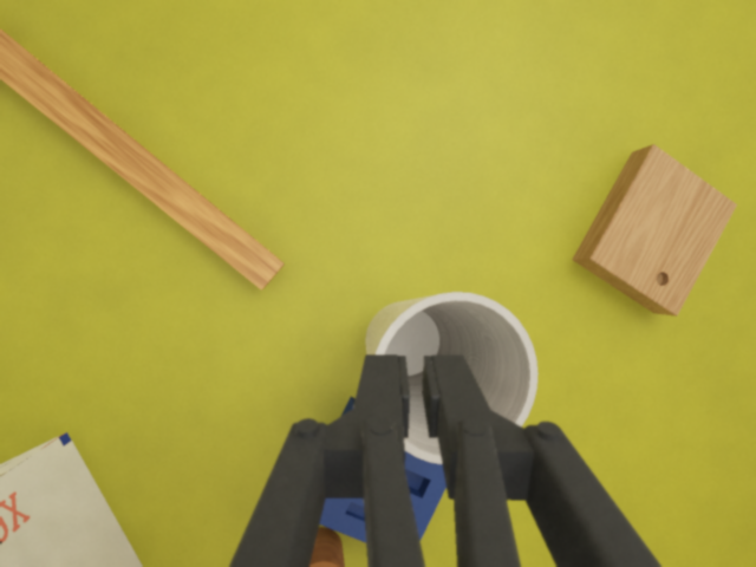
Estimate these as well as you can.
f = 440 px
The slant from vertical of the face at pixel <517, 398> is 6 deg.
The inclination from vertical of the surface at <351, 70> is 90 deg.
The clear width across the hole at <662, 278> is 0.8cm.
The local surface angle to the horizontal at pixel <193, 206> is 0 deg.
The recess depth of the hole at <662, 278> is 0.5cm.
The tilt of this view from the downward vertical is 9 deg.
